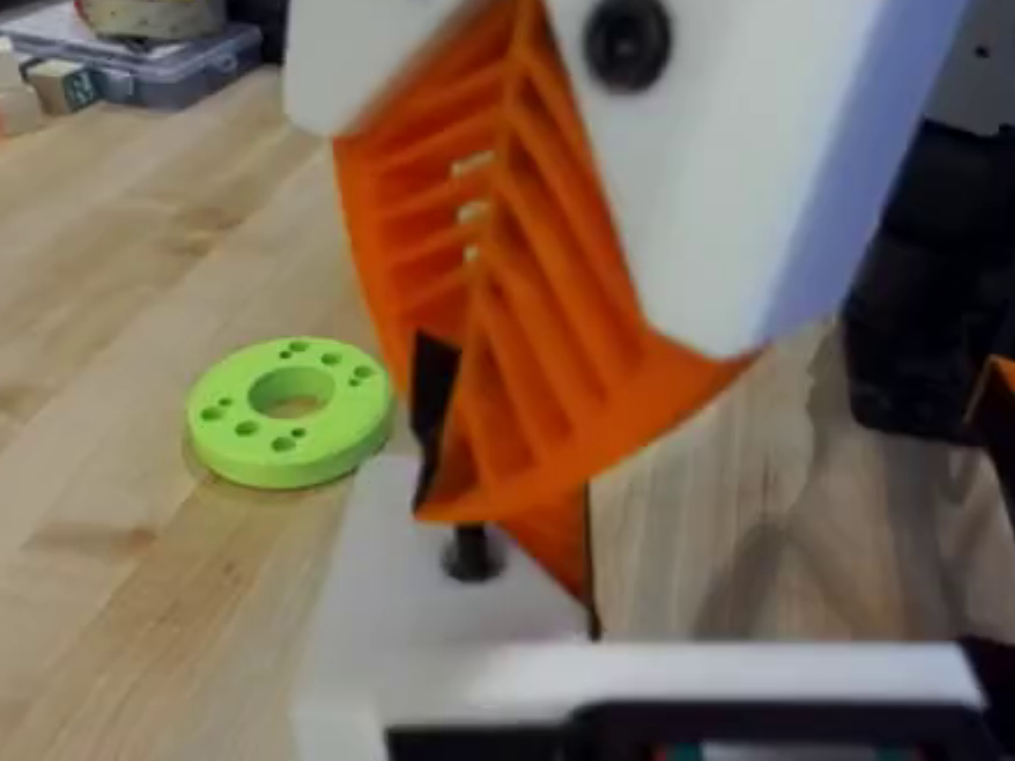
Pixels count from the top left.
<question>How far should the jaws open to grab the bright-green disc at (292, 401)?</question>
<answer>Looks like 8.7 cm.</answer>
